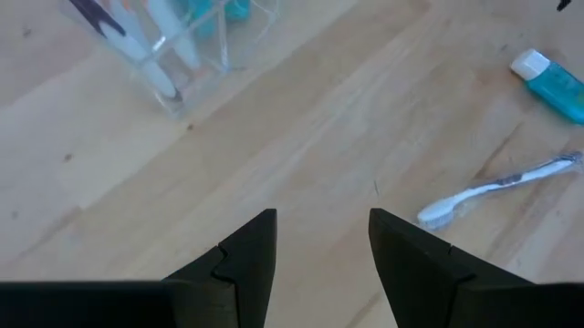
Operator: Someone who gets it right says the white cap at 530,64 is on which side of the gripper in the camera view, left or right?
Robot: Right
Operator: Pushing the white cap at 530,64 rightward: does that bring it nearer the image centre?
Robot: No
